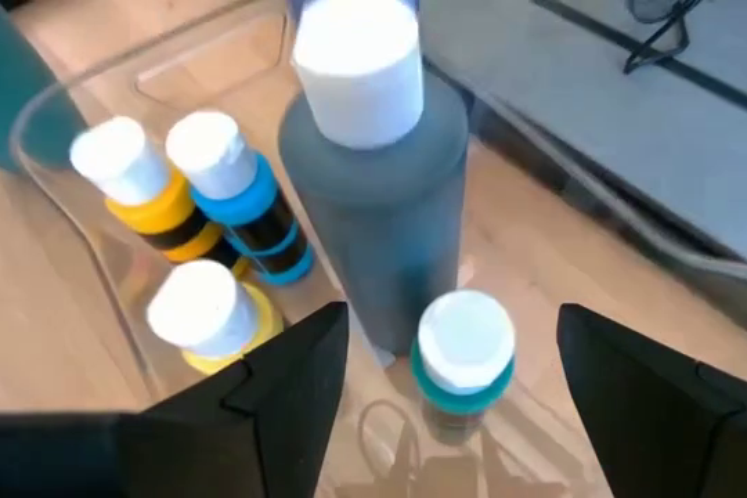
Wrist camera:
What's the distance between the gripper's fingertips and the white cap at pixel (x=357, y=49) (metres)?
0.065 m

